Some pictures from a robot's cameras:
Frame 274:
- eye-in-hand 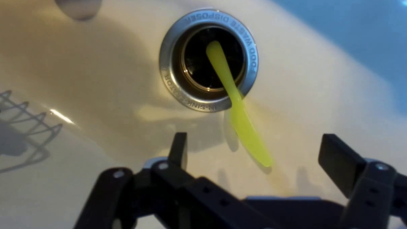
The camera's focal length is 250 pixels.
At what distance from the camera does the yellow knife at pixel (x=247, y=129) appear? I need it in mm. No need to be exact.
270
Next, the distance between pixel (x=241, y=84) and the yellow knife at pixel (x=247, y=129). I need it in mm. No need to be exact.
52
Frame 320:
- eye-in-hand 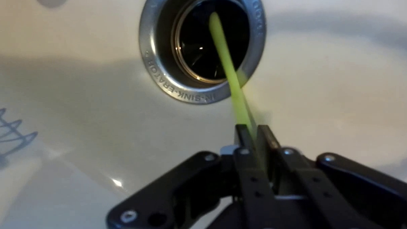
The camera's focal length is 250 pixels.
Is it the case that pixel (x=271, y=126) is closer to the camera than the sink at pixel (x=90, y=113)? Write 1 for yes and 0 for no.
1
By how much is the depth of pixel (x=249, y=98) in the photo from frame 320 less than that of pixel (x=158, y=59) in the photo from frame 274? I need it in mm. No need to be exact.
90
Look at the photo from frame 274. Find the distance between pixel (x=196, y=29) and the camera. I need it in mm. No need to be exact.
274
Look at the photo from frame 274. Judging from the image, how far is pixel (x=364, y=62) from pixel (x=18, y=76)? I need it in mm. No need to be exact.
402
